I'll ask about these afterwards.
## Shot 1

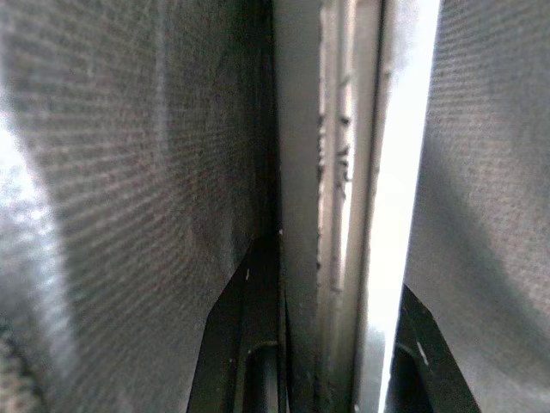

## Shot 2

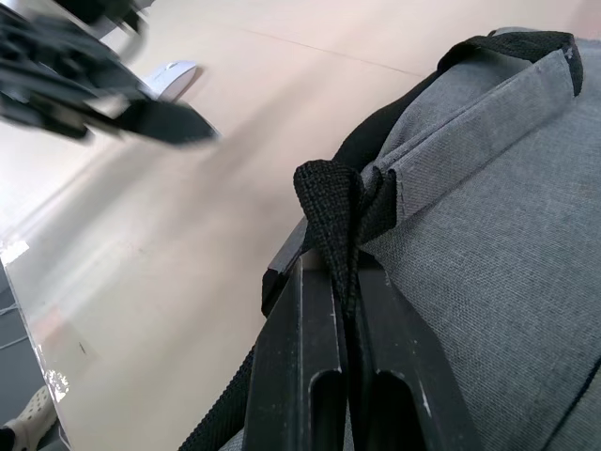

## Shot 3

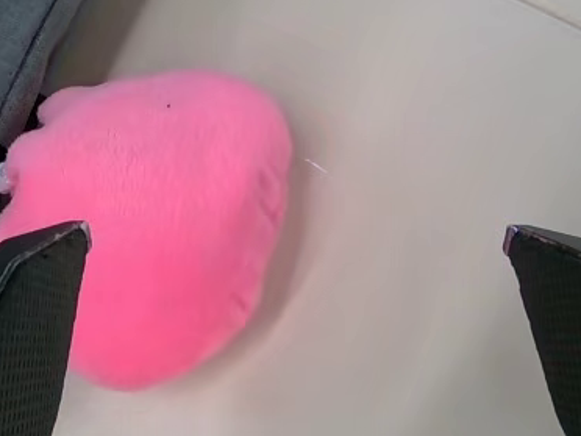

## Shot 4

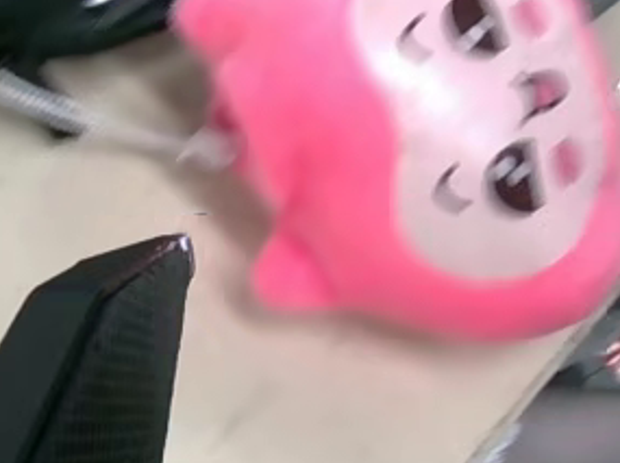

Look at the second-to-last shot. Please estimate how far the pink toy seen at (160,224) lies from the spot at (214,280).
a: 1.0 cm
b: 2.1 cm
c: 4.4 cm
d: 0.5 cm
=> b
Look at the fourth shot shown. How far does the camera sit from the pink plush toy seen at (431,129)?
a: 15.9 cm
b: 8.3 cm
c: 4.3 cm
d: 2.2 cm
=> a
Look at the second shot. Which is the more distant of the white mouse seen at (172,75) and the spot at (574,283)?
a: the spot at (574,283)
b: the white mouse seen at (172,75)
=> b
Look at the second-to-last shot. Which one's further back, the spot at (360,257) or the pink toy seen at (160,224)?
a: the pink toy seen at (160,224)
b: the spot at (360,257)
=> b
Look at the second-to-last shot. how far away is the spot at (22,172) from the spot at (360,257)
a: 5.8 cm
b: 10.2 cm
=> b
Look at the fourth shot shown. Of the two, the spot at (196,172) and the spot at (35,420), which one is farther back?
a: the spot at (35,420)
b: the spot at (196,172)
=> b
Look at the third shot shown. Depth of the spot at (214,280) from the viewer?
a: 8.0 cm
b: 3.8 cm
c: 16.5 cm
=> c
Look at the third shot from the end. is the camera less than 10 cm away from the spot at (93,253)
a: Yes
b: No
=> b
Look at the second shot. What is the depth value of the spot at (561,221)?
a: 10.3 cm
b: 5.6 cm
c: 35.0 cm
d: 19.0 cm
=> a
